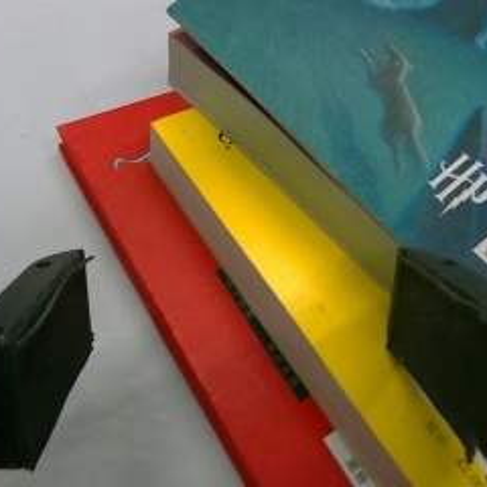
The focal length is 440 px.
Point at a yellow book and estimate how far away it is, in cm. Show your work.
Location: (274, 252)
Edges: (271, 337), (367, 277)
Size in the image = √((367 − 271)² + (337 − 277)²) = 113 px
True size ≈ 2.9 cm
Depth = focal length × true size / size in the image = 440 × 2.9 / 113 = 11.3 cm
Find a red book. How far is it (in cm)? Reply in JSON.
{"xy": [171, 283], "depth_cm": 12.4}
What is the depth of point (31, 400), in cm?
6.7
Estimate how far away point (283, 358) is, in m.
0.12
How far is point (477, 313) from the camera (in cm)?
6.5
